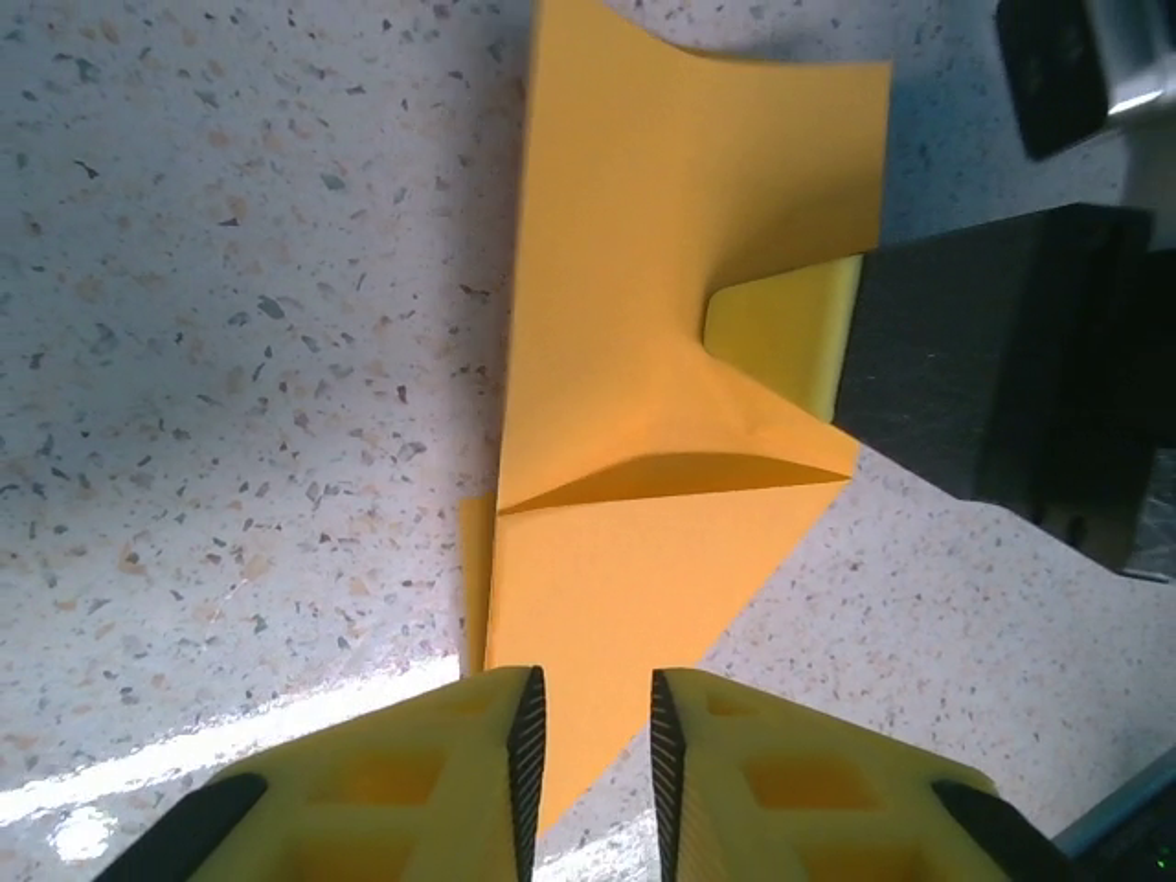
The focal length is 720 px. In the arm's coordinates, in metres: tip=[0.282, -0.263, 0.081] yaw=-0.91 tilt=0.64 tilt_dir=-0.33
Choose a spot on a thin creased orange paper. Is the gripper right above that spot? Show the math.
Thin creased orange paper: pixel (688, 175)
Spot straight below the gripper: (423, 558)
Gap right in the image ≈ 0.065 m
Gap up in the image ≈ 0.085 m
Image right, in the arm's axes = (cos(yaw), sin(yaw)) = (cos(-0.91), sin(-0.91)) = (0.614, -0.790)
Image up, in the arm's axes = (-sin(yaw), cos(yaw)) = (0.790, 0.614)
Move = gap right × image right + gap up × image up = 0.065 × (0.614, -0.790) + 0.085 × (0.790, 0.614) = (0.107, 0.001) m
Goal = tip + move = (0.282, -0.263) + (0.107, 0.001) = (0.389, -0.262) m
Length of the move = √(0.107² + 0.001²) = 0.107 m
Lined up (within 0.02 m)? 0.107 ≥ 0.02, so no
